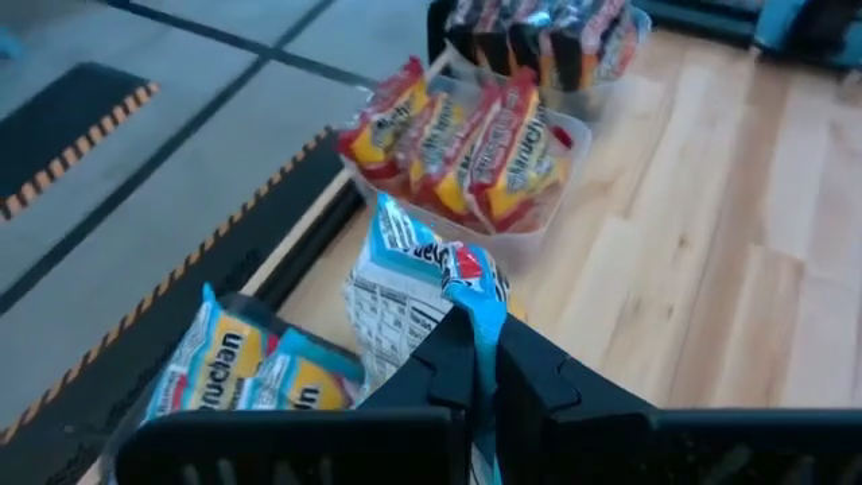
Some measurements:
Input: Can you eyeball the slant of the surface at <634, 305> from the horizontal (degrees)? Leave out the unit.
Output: 0
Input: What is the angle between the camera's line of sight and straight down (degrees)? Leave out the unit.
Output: 33
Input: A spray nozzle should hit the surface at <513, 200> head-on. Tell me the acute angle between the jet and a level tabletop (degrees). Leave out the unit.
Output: 19
